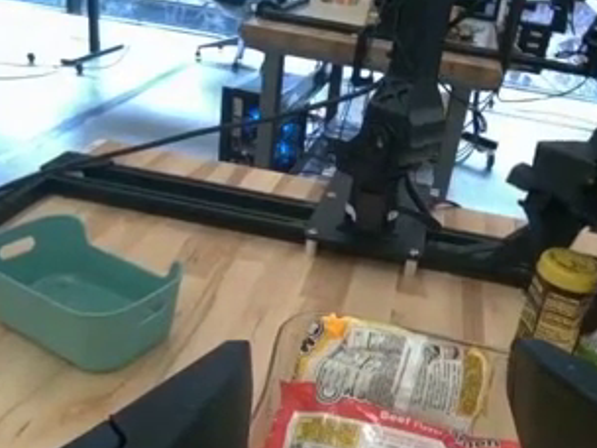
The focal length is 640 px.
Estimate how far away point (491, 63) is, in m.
1.839
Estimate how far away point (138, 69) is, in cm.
436.4
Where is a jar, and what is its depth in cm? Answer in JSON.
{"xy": [558, 299], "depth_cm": 48.7}
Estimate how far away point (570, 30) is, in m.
2.346
